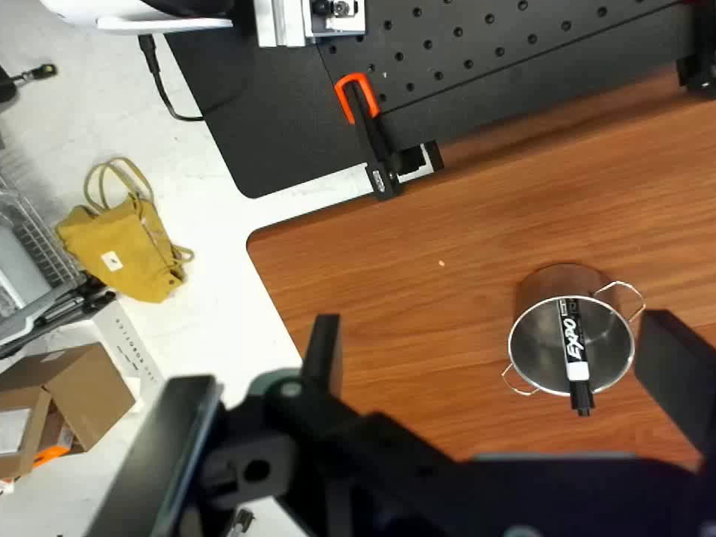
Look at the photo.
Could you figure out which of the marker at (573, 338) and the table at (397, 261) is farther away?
the table

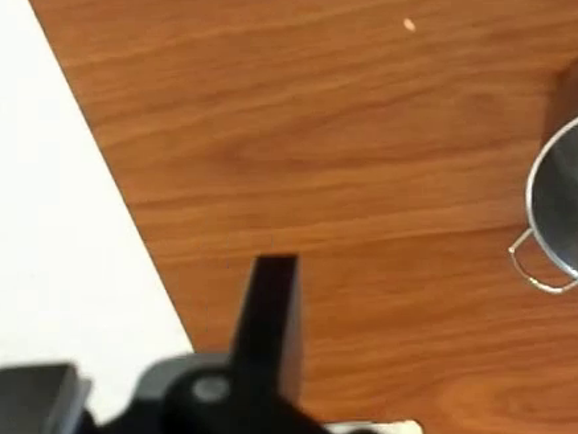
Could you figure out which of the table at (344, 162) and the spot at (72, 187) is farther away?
the spot at (72, 187)

